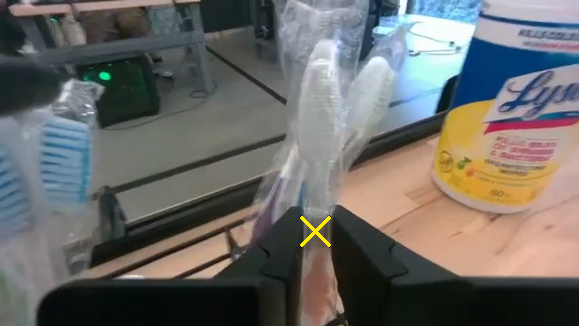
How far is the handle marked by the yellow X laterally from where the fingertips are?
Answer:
Taken left-right from the claw, the handle marked by the yellow X is located 0.2 centimeters left.
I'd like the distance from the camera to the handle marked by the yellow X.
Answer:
Looking through the camera, the handle marked by the yellow X is about 9.8 centimeters away.
